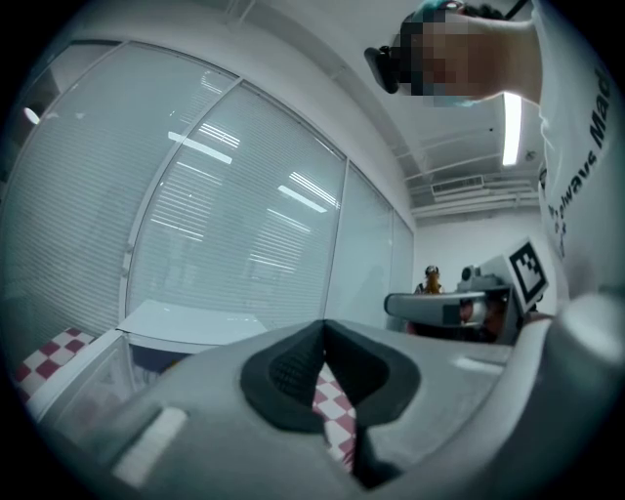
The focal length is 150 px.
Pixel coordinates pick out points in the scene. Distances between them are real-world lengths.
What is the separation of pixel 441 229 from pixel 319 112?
3324 millimetres

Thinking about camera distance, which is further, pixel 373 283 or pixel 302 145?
pixel 373 283

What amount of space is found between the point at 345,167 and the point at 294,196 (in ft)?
2.481

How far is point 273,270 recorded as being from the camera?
0.842m

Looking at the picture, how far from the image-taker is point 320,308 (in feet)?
3.516

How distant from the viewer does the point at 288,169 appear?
928mm

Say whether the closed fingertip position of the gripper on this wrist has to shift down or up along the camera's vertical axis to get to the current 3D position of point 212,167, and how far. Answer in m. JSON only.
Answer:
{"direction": "up", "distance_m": 0.474}

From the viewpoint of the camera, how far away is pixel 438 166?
2.176 m

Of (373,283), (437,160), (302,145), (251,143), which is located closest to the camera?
(251,143)

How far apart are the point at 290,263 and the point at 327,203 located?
57.7 cm

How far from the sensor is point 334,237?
3.931 ft

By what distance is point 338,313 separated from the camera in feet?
3.976

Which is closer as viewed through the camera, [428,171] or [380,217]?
[380,217]

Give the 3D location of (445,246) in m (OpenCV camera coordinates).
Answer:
(2.777, -0.037, 2.558)

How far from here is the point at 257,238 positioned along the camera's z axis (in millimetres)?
784

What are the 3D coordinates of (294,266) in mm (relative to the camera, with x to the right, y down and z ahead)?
(-140, 115, 937)

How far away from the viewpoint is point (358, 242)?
1434 mm

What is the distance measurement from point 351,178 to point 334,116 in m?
0.762

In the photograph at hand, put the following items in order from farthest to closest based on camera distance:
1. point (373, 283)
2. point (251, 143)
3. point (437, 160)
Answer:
point (437, 160) > point (373, 283) > point (251, 143)

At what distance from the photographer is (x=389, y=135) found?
2.059 metres

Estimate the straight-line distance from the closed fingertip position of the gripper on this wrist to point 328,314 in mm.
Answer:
1139

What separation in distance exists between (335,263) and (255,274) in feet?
2.152

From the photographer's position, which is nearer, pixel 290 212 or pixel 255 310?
pixel 255 310

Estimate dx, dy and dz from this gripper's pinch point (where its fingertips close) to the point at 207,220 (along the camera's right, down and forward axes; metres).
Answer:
(-0.534, -0.190, 0.503)

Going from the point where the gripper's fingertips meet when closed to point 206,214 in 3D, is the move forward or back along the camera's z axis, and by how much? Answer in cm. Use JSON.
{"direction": "forward", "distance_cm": 49.9}

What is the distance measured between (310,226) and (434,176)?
3181 mm

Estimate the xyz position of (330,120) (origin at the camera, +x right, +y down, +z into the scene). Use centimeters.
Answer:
(15.1, -134.6, 125.8)
